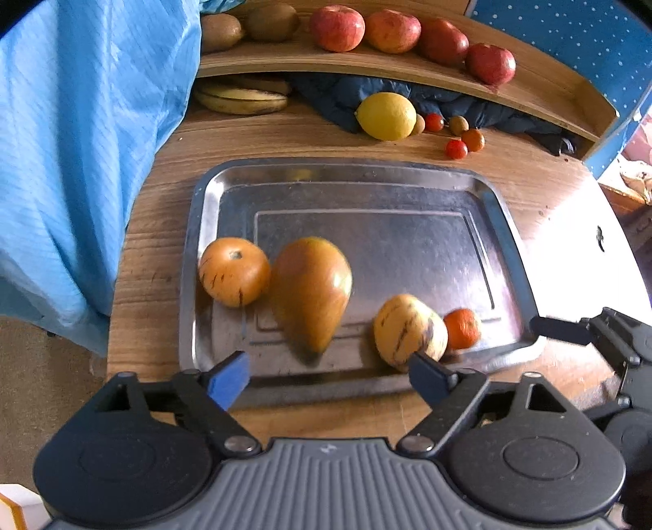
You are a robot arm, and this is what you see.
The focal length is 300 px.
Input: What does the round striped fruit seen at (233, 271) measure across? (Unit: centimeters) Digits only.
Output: 4.8
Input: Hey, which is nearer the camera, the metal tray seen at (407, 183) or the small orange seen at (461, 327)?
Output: small orange
